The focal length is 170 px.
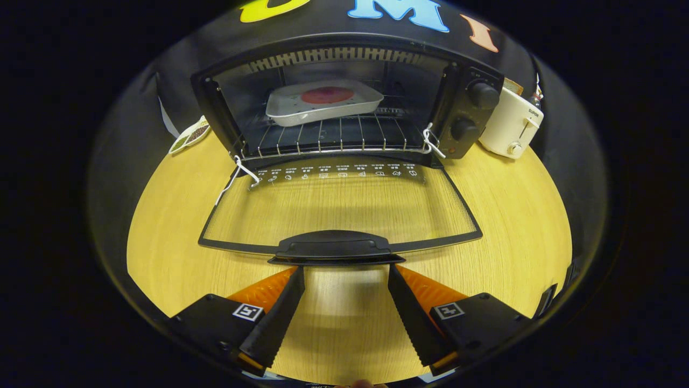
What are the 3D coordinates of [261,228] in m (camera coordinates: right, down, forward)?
(-0.101, 0.042, 0.178)

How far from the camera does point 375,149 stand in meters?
0.20

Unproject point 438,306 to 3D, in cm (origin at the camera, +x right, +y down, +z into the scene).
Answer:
(4.8, 6.9, 6.5)

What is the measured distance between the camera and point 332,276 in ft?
0.49

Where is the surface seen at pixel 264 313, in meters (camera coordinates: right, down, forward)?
(-0.046, 0.073, 0.064)

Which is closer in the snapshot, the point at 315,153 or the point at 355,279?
the point at 355,279

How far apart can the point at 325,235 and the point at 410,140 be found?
6.47 inches

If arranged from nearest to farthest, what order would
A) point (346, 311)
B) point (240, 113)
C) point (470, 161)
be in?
1. point (346, 311)
2. point (240, 113)
3. point (470, 161)

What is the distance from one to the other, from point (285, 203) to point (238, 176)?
80 mm

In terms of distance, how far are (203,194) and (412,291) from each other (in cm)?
30.9

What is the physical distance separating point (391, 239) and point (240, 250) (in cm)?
15.1

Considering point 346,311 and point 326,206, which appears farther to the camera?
point 326,206

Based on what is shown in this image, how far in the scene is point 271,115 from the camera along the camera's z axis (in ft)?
0.68

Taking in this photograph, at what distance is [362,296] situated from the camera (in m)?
0.14

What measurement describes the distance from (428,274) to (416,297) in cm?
7.7

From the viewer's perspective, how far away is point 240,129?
0.18 meters

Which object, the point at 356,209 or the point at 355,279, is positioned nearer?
the point at 355,279

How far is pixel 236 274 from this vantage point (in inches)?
5.55

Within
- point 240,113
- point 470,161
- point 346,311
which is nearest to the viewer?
point 346,311

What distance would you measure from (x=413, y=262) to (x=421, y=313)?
9.7 centimetres

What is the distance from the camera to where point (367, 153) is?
20.1 cm

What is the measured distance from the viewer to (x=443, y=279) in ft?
0.47

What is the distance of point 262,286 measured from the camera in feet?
0.32
